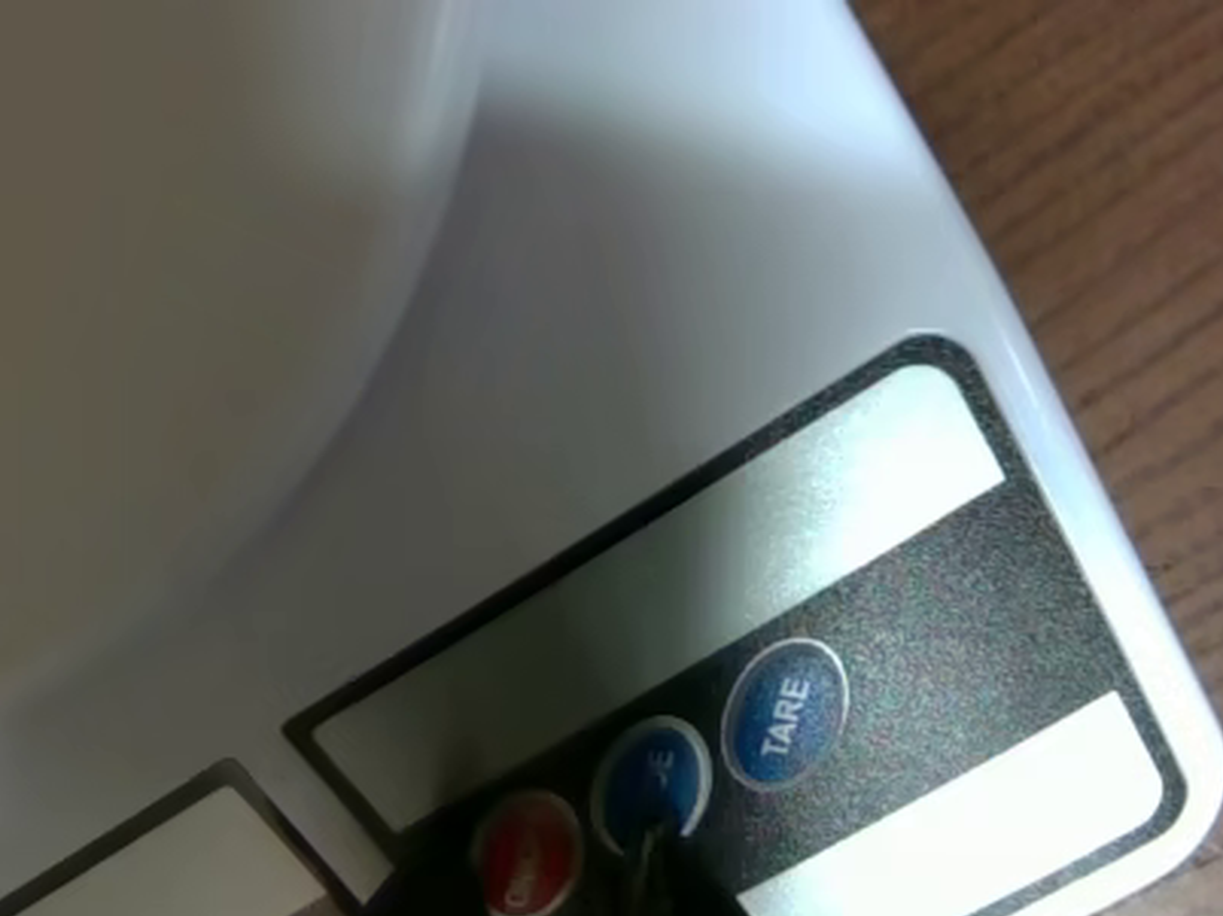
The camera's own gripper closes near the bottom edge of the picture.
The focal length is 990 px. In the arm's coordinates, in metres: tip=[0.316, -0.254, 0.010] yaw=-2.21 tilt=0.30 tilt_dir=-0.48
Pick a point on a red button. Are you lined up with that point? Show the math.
Red button: at (527, 862)
Where the gripper would land: (547, 894)
Gap right in the image ~ -0.002 m
Gap up in the image ~ 0.004 m
Image right, in the arm's axes = (cos(yaw), sin(yaw)) = (cos(-2.21), sin(-2.21)) = (-0.597, -0.803)
Image up, in the arm's axes = (-sin(yaw), cos(yaw)) = (0.803, -0.597)
Move = gap right * image right + gap up * image up = -0.002 * (-0.597, -0.803) + 0.004 * (0.803, -0.597) = (0.004, -0.001) m
Goal = tip + move = (0.316, -0.254) + (0.004, -0.001) = (0.320, -0.255) m
Length of the move = sqrt(0.004**2 + (-0.001)**2) = 0.004 m
Lined up (within 0.02 m)? 0.004 < 0.02, so yes
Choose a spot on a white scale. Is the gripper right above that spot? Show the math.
White scale: at (886, 549)
Where the gripper would land: (547, 894)
Gap right in the image ~ 0.030 m
Gap up in the image ~ 0.035 m
Image right, in the arm's axes = (cos(yaw), sin(yaw)) = (cos(-2.21), sin(-2.21)) = (-0.597, -0.803)
Image up, in the arm's axes = (-sin(yaw), cos(yaw)) = (0.803, -0.597)
Move = gap right * image right + gap up * image up = 0.030 * (-0.597, -0.803) + 0.035 * (0.803, -0.597) = (0.010, -0.045) m
Goal = tip + move = (0.316, -0.254) + (0.010, -0.045) = (0.326, -0.299) m
Length of the move = sqrt(0.010**2 + (-0.045)**2) = 0.046 m
Lined up (within 0.02 m)? 0.046 >= 0.02, so no
